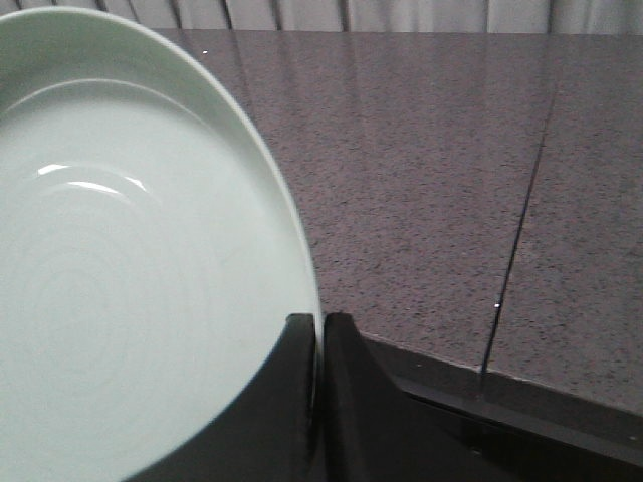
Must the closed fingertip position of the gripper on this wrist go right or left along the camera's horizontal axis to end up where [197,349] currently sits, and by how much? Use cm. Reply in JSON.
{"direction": "left", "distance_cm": 3.7}

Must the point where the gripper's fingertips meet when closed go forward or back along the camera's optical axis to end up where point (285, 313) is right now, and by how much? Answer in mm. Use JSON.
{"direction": "forward", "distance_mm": 27}

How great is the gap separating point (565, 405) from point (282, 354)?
0.294m

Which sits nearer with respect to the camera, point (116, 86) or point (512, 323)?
point (116, 86)

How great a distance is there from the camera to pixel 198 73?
0.144 m

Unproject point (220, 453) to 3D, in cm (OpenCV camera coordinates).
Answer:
(-1.2, 2.9, 6.3)

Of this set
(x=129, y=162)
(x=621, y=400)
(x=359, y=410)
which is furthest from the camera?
(x=621, y=400)

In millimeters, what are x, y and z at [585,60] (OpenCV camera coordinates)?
(361, -223, 678)

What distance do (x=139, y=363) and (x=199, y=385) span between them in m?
0.021

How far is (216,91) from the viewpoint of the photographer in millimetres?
146

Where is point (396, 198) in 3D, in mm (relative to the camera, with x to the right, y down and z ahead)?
(78, -27, 495)

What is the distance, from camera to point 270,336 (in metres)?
0.148

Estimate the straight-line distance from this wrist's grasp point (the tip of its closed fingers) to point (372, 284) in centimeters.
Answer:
29.3

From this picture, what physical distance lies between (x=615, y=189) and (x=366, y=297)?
25.8 centimetres

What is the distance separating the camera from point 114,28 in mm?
144

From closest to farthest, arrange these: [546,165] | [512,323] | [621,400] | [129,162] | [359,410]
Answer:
[359,410]
[129,162]
[621,400]
[512,323]
[546,165]

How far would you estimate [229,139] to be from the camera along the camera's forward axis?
0.157 m

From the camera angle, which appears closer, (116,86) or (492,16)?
(116,86)

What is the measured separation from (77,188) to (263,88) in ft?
2.070

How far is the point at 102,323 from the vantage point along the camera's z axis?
6.34 inches

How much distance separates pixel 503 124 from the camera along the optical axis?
57.6 centimetres

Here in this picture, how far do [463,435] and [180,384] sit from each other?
29.5 cm

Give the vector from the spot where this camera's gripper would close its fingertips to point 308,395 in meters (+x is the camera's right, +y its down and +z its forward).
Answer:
(-0.002, -0.002, -0.037)

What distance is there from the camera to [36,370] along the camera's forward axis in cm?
16.4

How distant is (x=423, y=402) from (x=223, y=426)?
1.121 ft

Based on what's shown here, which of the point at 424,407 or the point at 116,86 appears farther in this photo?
the point at 424,407

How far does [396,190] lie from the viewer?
50.6cm
